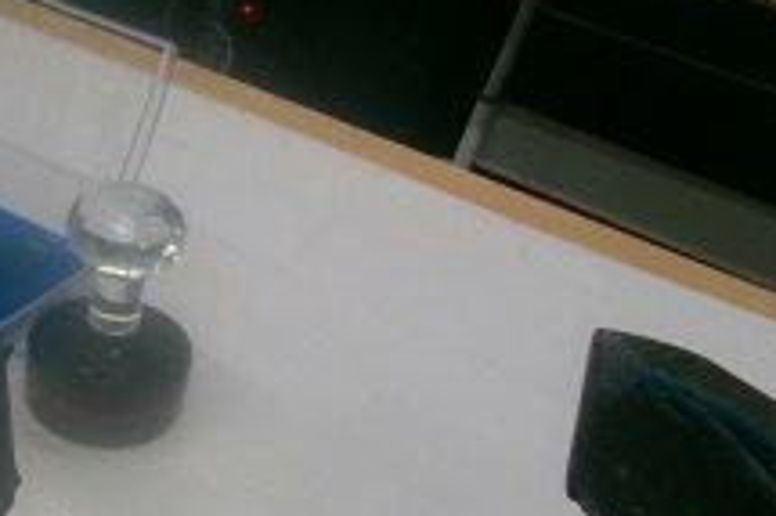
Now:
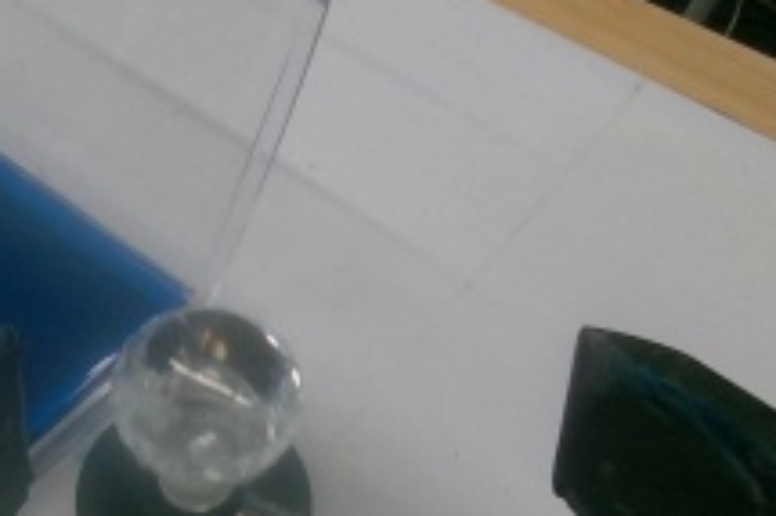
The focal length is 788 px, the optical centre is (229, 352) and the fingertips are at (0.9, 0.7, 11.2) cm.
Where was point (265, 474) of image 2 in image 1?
[156, 320]
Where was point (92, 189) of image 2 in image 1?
[10, 204]
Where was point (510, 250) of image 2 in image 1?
[310, 256]
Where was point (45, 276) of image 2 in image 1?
out of view
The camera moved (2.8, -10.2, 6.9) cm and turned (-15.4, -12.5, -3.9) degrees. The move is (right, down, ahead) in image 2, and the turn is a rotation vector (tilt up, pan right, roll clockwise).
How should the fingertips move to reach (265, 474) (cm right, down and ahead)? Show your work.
In image 1: (156, 320)
Lens distortion: small
Corrected for the turn = (156, 320) rotated by (15.4, 12.5, 3.9) degrees = (340, 100)
Parallax in y = 100 - 474 = -374 px
Pixels from centre = 100 - 352 = -252 px
Depth = (focal length * move down - pixels from centre * move ahead) / parallax = (788 * (-10.2) - (-252) * 6.9) / (-374) = (-8037.6 - (-1738.8)) / (-374) = -6298.8 / (-374) = 16.8 cm
Right of the camera = (x - centre x) * depth / focal length = (265 - 229) * 16.8 / 788 = 0.8 cm
Down from the camera = (y - centre y) * depth / focal length = (474 - 352) * 16.8 / 788 = 2.6 cm
From the fingertips = (right, down, depth) - fingertips = (0.8, 2.6, 16.8) - (0.9, 0.7, 11.2) = (-0.1, 1.9, 5.6) cm
If I closed now, would that point be between the fingertips? no
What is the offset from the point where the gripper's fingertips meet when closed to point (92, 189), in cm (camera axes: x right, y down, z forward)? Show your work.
In image 1: (10, 204)
Lens distortion: small
Corrected for the turn = (10, 204) rotated by (15.4, 12.5, 3.9) degrees = (195, -33)
Parallax in y = -33 - 189 = -222 px
Pixels from centre = -33 - 352 = -385 px
Depth = (focal length * move down - pixels from centre * move ahead) / parallax = (788 * (-10.2) - (-385) * 6.9) / (-222) = (-8037.6 - (-2656.5)) / (-222) = -5381.1 / (-222) = 24.2 cm
Right of the camera = (x - centre x) * depth / focal length = (92 - 229) * 24.2 / 788 = -4.2 cm
Down from the camera = (y - centre y) * depth / focal length = (189 - 352) * 24.2 / 788 = -5.0 cm
From the fingertips = (right, down, depth) - fingertips = (-4.2, -5.0, 24.2) - (0.9, 0.7, 11.2) = (-5.1, -5.7, 13.0) cm
If I closed now, would that point be between the fingertips? no
